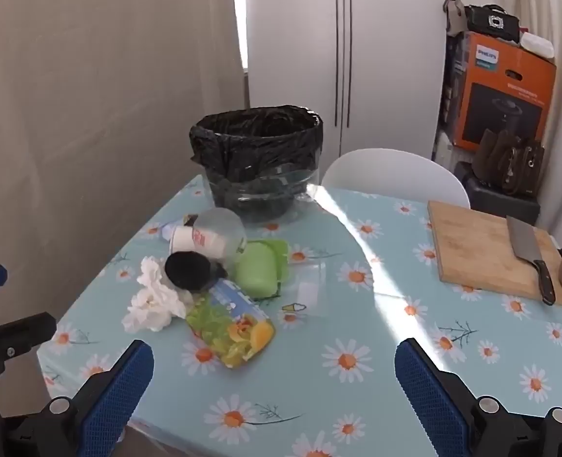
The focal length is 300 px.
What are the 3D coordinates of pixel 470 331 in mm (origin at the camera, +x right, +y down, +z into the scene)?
(284, 145, 363)

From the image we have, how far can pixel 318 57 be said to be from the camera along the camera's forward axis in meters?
1.31

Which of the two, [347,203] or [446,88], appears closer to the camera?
[347,203]

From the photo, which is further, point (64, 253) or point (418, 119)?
point (418, 119)

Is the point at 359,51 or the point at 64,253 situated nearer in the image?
the point at 64,253

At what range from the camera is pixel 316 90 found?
1.41m

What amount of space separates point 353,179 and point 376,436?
0.60m

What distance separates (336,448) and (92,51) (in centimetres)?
92.6

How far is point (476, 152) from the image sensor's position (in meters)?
1.02

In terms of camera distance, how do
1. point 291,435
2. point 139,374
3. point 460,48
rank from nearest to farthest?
1. point 139,374
2. point 291,435
3. point 460,48

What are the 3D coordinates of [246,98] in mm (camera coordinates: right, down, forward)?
(-180, -710, 1518)

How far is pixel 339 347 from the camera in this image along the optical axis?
36.3 cm

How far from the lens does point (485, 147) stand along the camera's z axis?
95.6 centimetres

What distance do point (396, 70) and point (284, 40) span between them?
560 mm

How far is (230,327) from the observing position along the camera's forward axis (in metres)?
0.35

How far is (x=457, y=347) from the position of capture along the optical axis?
34.4cm

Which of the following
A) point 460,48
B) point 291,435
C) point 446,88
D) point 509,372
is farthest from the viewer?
point 446,88

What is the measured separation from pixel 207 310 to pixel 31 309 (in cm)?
49.3

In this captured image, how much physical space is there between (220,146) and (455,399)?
45.7 cm

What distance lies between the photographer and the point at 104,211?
0.72 metres

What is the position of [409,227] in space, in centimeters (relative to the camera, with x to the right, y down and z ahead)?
(26.1, -0.7, 57.4)

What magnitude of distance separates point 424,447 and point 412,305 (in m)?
0.22

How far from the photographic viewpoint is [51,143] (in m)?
0.51
